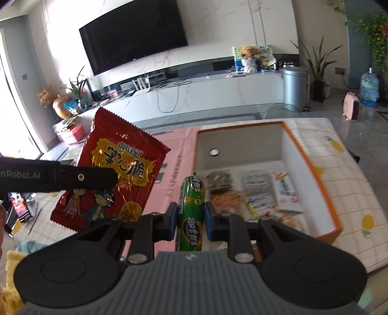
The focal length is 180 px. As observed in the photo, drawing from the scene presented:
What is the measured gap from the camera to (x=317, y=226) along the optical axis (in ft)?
0.804

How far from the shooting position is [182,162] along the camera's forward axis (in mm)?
551

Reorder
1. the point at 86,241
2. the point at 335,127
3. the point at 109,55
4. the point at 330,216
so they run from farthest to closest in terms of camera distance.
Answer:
the point at 109,55 > the point at 335,127 > the point at 330,216 > the point at 86,241

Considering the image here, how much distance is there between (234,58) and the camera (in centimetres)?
173.0

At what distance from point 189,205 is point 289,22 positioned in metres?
2.203

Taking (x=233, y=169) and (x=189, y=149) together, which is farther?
(x=189, y=149)

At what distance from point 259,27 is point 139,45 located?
129.5 cm

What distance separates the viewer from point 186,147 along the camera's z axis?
610 mm

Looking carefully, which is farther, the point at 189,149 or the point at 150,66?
the point at 150,66

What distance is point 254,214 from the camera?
1.105 feet

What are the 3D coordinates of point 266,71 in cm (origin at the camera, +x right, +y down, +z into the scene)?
(78.0, -95.0, 160.1)

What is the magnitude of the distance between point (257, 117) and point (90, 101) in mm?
2147

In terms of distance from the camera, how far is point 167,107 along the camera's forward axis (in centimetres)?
189.5

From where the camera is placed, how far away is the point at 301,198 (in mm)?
331

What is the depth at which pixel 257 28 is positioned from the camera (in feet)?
4.683

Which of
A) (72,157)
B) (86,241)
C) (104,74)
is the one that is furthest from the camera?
(104,74)

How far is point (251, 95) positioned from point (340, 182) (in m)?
1.572

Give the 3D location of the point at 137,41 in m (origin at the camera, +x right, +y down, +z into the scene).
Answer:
(-0.580, -1.307, 1.580)

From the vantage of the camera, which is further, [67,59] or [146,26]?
[67,59]

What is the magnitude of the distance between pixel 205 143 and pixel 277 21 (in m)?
1.904

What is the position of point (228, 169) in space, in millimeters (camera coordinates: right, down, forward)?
(98, 18, 482)

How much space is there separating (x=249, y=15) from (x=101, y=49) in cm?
168.8

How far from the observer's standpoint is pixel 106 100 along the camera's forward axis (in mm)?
2045
